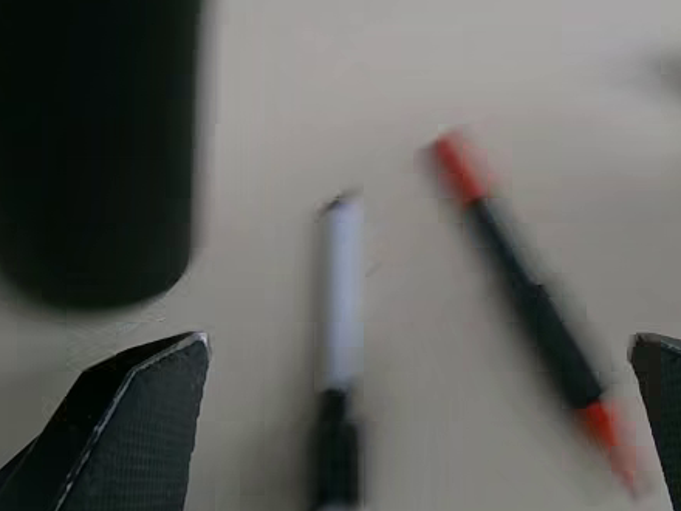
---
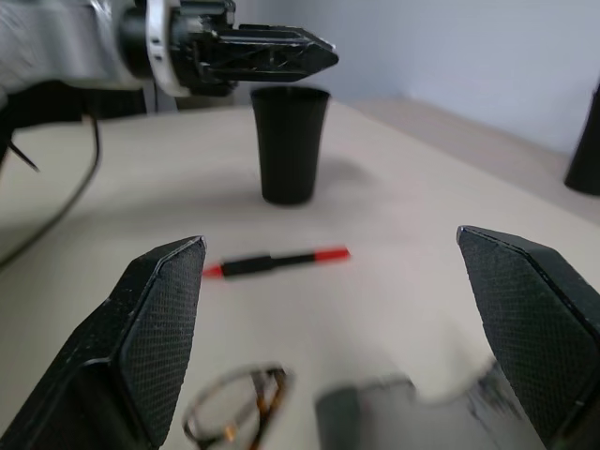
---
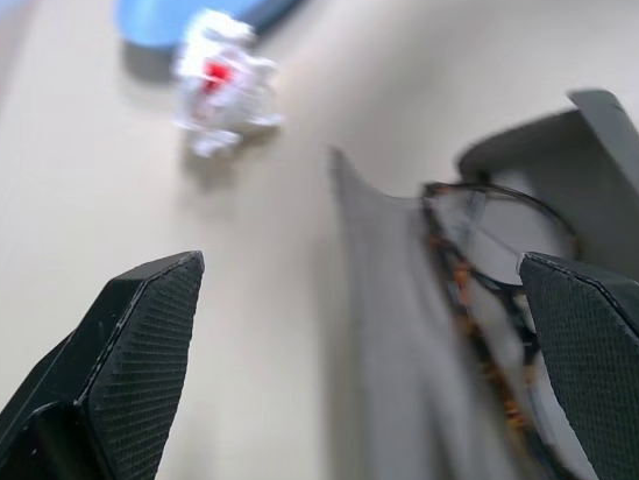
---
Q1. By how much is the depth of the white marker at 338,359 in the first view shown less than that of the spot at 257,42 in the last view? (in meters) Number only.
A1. 0.126

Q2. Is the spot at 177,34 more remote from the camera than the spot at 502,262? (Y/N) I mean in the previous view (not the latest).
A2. Y.

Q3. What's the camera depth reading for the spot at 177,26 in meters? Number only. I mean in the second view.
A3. 0.250

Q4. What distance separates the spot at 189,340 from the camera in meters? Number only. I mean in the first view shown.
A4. 0.096

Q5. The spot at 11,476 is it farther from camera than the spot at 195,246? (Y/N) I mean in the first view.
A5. N.

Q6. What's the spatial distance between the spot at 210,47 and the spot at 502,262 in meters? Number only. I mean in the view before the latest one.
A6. 0.234

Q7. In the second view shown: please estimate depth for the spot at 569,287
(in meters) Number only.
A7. 0.065

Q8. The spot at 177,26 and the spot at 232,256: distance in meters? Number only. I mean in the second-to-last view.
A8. 0.185

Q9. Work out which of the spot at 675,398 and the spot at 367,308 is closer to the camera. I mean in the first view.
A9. spot at 675,398

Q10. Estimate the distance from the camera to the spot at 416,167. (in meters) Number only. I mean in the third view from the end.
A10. 0.222

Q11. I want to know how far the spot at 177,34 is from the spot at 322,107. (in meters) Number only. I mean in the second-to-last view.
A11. 0.159

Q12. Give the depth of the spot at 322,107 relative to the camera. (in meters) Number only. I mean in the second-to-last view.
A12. 0.367

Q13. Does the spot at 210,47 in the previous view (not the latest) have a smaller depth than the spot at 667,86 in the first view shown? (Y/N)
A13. Y.

